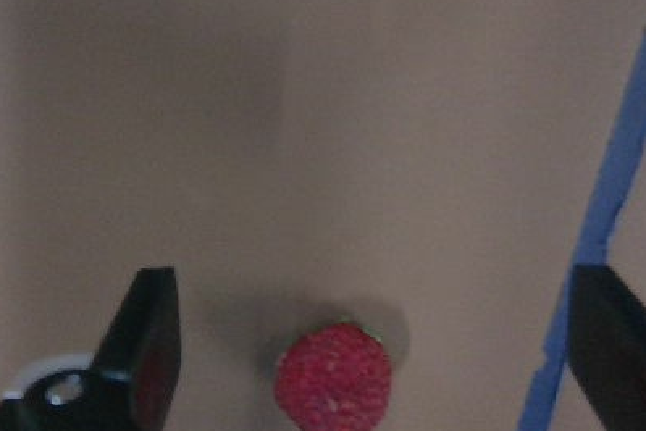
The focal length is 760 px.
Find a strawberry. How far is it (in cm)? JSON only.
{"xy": [331, 386], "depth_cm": 20.2}
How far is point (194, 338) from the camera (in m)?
0.218
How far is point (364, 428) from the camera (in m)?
0.203
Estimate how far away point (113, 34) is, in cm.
18.5
